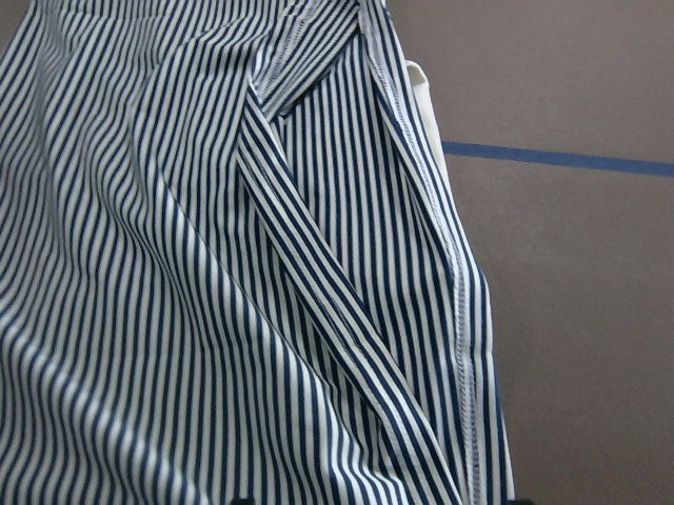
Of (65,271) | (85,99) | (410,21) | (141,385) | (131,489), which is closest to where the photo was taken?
(131,489)

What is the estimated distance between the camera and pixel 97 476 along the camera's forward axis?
0.738 feet

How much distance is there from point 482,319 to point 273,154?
5.99 inches

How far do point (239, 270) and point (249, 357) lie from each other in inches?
2.02

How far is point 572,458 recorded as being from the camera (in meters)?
0.228

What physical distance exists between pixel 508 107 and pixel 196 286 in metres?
0.232

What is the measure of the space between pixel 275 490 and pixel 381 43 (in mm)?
278

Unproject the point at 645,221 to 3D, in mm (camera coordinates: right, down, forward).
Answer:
(179, -17, 283)

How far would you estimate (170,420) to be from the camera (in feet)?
0.775

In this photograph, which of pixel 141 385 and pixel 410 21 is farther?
pixel 410 21

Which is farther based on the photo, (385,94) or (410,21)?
(410,21)

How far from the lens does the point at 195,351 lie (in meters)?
0.251

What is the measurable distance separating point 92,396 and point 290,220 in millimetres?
133

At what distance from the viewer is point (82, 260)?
276mm

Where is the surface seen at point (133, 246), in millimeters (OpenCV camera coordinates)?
(-118, -2, 281)

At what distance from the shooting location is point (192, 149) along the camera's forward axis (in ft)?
0.989

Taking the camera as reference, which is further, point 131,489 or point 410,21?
point 410,21

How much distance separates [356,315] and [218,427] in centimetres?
8.6

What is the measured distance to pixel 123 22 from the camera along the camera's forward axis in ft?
1.214

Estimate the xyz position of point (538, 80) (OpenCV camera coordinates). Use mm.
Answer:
(139, -118, 337)

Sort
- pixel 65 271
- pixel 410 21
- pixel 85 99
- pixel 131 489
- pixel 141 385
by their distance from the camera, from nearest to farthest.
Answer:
pixel 131 489, pixel 141 385, pixel 65 271, pixel 85 99, pixel 410 21

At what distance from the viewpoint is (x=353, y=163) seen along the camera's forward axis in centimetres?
29.3

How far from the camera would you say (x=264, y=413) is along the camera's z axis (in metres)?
0.229
